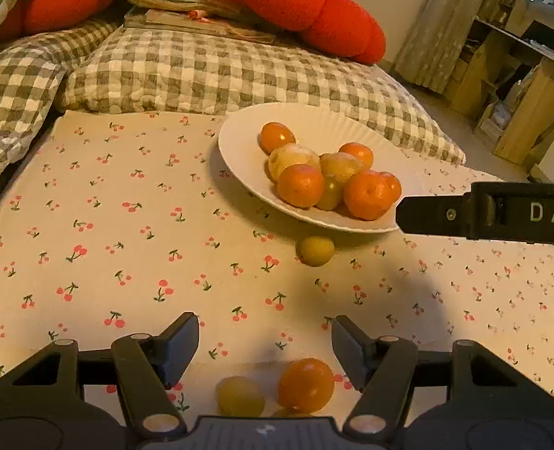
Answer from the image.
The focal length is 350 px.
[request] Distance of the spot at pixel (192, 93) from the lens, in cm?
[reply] Roughly 39.7 cm.
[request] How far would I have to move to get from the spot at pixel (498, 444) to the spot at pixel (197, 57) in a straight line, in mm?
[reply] Around 457 mm, point to point.
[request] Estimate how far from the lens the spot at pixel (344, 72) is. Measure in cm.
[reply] It's about 49.2 cm away.
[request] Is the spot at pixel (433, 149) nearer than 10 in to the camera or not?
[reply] No
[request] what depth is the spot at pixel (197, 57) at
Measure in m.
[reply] I'd say 0.400 m.
